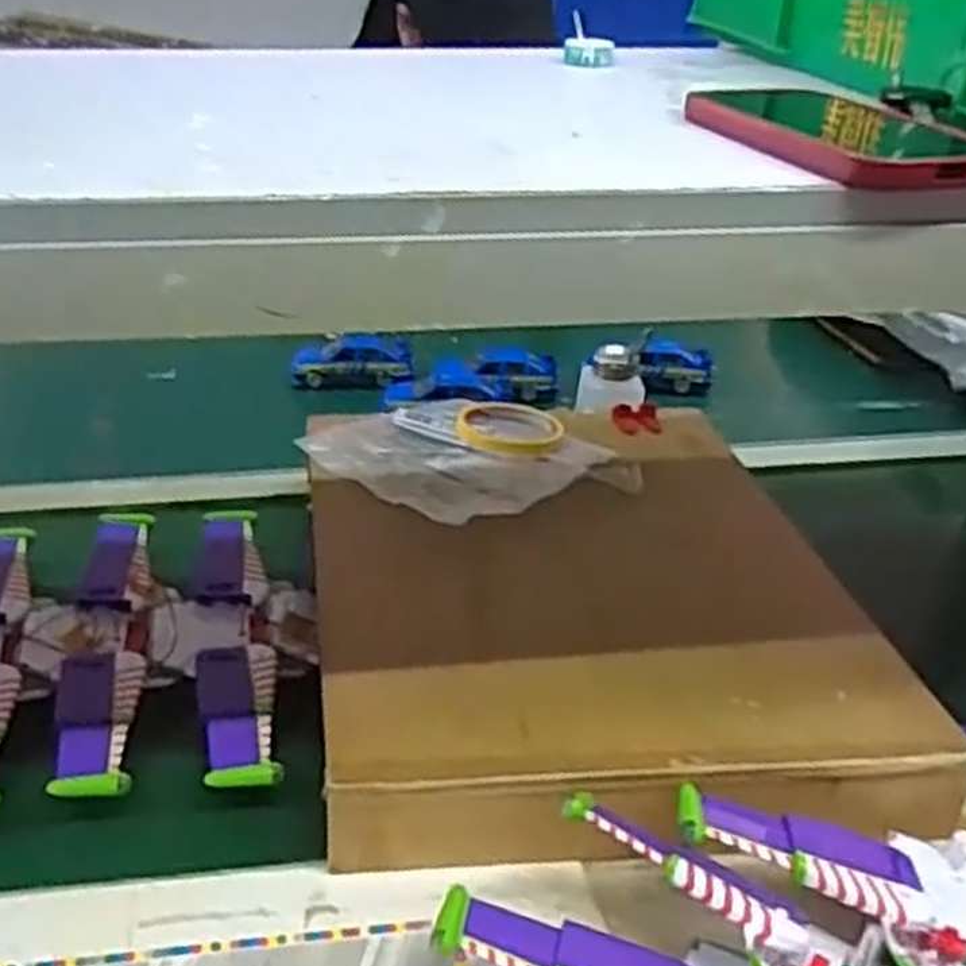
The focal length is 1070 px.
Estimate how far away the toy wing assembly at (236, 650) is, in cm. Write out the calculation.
Edge pixels: (204, 515), (276, 786)
True size: about 19.4 cm
Size in pixels = sqrt((276 - 204)^2 + (786 - 515)^2) = 280 px
Distance = focal length * true size / size in pixels = 1070 * 19.4 / 280 = 74.1 cm
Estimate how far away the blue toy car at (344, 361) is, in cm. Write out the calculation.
Edge pixels: (289, 363), (413, 363)
True size: about 13.2 cm
Size in pixels = 413 - 289 = 124 px
Distance = focal length * true size / size in pixels = 1070 * 13.2 / 124 = 113.9 cm
